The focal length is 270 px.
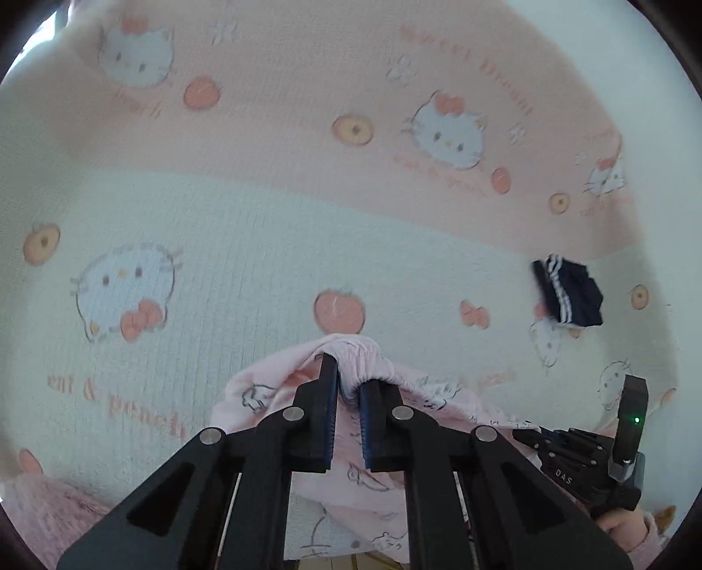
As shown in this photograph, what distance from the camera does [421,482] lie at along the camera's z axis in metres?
0.046

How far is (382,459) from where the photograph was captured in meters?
0.060

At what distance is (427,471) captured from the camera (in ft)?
0.159

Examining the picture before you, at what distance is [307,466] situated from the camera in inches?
2.34

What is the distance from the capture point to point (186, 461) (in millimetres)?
52
